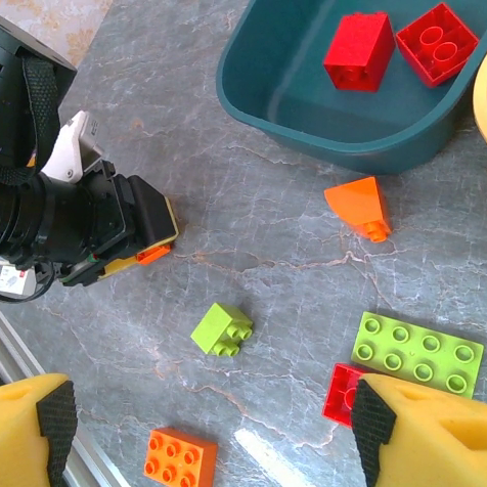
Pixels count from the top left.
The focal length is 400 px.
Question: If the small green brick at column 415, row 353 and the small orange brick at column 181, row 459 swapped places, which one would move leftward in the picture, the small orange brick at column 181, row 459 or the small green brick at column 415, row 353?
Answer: The small green brick

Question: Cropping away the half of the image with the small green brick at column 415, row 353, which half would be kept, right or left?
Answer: Left

